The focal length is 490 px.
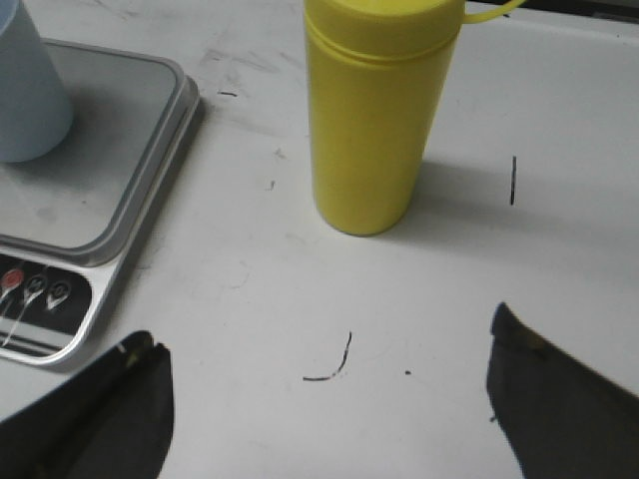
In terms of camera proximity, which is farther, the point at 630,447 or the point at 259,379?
the point at 259,379

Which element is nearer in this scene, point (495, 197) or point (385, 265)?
point (385, 265)

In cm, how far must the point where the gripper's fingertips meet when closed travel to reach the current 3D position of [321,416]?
15.5

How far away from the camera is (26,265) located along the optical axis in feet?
0.906

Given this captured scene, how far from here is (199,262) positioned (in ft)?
0.982

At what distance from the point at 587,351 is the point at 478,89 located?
0.638ft

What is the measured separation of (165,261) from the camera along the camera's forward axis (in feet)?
0.983

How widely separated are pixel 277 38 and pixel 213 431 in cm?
28.9

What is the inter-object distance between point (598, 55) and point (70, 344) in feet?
1.343

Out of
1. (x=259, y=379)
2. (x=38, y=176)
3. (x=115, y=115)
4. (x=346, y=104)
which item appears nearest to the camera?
(x=346, y=104)

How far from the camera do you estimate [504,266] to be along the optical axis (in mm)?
295

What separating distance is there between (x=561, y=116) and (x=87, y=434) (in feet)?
1.179

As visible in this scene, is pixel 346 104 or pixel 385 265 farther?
pixel 385 265

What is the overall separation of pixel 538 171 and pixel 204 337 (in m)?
0.238

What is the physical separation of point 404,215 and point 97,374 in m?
0.245

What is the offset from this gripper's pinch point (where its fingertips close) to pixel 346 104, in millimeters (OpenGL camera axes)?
(10, 83, -88)

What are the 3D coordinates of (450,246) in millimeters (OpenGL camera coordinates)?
(83, -12, -302)

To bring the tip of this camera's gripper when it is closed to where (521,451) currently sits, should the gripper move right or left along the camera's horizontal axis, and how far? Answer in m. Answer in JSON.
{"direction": "right", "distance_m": 0.038}

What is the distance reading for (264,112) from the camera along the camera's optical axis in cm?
35.5

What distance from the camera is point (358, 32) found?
6.81 inches

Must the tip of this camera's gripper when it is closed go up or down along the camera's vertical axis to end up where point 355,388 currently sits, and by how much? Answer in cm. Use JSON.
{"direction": "down", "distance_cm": 5.4}

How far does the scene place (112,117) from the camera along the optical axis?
306mm

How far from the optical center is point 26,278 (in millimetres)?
273

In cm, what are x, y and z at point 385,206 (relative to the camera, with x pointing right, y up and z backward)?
(4.0, 1.2, -27.9)

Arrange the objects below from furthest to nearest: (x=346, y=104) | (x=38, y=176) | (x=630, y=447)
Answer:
(x=38, y=176), (x=346, y=104), (x=630, y=447)

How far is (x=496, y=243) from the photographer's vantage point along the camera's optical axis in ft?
0.993

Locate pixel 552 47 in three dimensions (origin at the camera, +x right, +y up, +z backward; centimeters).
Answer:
(18.1, 13.9, -38.1)
